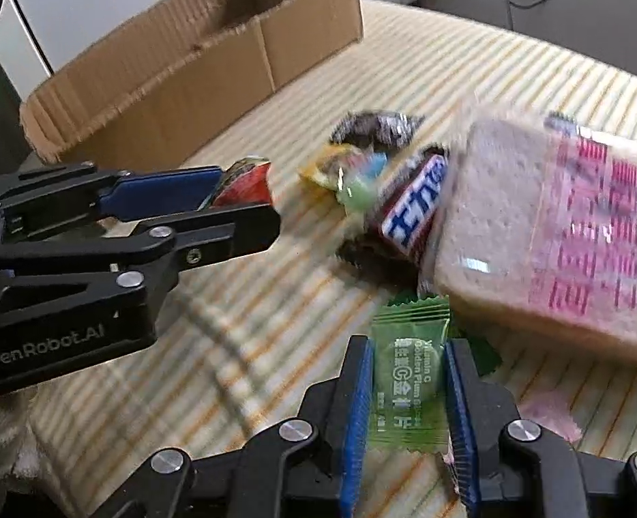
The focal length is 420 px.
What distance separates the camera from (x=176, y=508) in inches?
2.33

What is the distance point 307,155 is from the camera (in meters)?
0.235

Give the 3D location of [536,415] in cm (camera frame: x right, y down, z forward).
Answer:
(7.4, 5.6, 12.5)

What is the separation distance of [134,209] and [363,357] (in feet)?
0.384

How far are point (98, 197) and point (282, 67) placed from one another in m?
0.168

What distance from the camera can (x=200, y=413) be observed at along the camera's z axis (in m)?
0.162

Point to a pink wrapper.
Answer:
(551,418)

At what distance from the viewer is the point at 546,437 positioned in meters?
0.068

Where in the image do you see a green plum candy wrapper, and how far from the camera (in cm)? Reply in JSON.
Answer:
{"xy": [409, 380], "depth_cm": 11.4}

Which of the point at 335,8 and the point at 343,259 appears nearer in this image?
the point at 343,259

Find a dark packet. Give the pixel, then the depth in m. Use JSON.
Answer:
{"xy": [377, 129], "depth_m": 0.221}

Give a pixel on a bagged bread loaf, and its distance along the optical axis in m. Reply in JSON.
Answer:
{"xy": [565, 237], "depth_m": 0.122}

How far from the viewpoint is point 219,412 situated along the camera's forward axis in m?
0.160

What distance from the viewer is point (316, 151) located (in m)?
0.235

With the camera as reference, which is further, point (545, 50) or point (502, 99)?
point (545, 50)

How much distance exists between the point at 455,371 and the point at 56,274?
11.2 centimetres

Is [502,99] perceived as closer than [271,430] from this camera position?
No

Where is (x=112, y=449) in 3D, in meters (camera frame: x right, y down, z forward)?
(-0.097, 0.084, 0.160)

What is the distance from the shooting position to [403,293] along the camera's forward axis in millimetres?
169

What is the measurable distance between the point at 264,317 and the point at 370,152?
0.096 m

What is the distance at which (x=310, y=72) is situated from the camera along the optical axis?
0.291 meters
